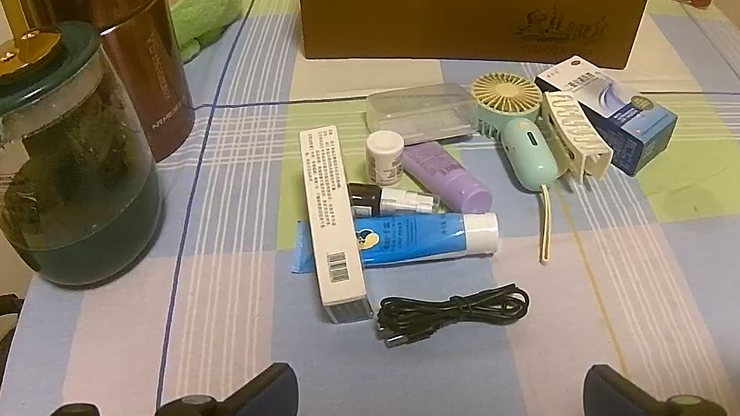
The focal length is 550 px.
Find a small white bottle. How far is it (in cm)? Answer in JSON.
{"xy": [384, 156], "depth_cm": 37.9}
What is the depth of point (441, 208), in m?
0.398
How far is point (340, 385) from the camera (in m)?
0.312
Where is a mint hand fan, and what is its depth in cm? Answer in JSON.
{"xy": [526, 134], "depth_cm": 42.4}
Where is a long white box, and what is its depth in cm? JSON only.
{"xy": [331, 215], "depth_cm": 32.9}
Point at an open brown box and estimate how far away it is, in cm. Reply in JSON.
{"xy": [471, 9], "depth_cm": 48.6}
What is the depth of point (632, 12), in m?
0.492
